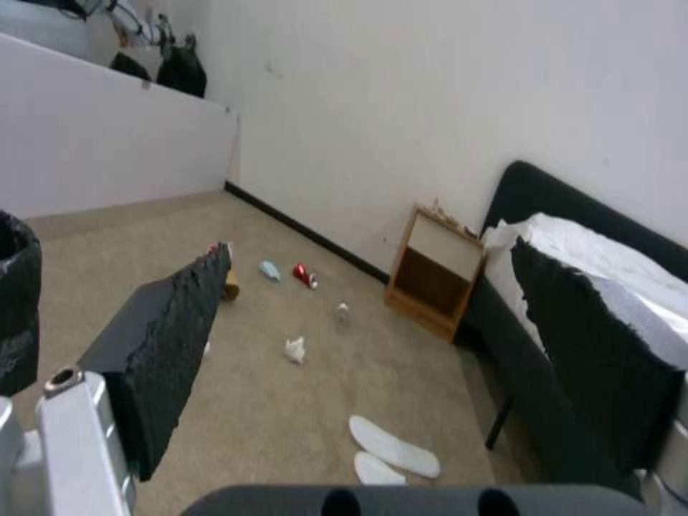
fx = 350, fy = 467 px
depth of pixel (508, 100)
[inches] 77.3 in, roughly.
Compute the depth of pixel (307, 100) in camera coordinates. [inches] About 85.3 in from the camera.
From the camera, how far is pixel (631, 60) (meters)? Close to 1.820 m.
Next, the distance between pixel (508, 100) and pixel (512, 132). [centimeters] My estimate is 13.5 cm.
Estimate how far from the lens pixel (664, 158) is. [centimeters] Pixel (664, 158) sits about 186.9 cm away.
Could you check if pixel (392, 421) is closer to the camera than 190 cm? Yep.
